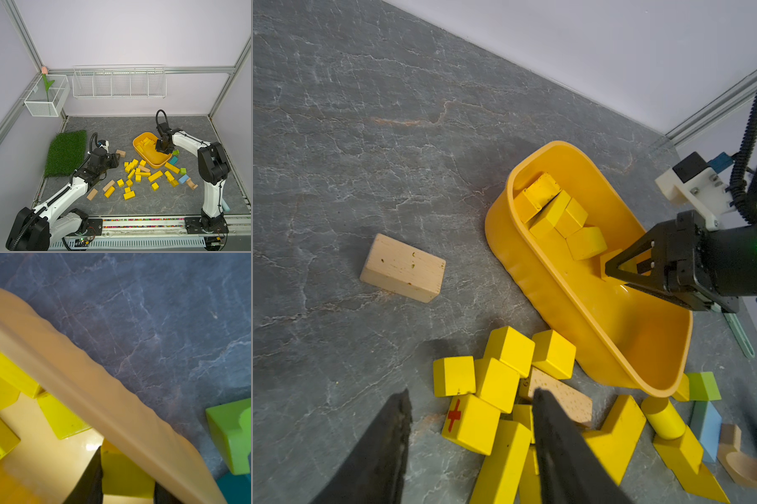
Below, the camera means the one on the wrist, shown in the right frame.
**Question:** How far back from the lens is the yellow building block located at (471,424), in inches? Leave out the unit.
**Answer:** 7.9

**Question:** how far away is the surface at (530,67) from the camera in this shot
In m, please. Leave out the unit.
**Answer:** 0.495

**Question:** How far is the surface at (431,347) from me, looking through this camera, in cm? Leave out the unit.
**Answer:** 23.0

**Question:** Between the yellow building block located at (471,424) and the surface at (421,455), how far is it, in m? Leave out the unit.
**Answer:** 0.043

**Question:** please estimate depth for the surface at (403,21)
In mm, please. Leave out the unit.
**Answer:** 354

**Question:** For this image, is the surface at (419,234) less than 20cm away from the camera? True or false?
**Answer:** False

